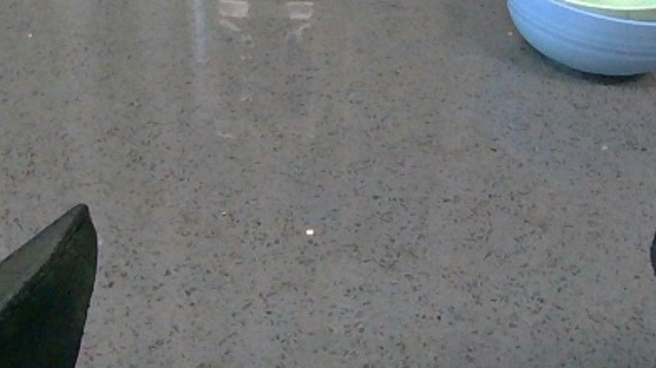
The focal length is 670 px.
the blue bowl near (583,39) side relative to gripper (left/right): right
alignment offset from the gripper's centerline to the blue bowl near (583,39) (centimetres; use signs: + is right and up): [15, -10]
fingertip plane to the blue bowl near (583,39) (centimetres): 27
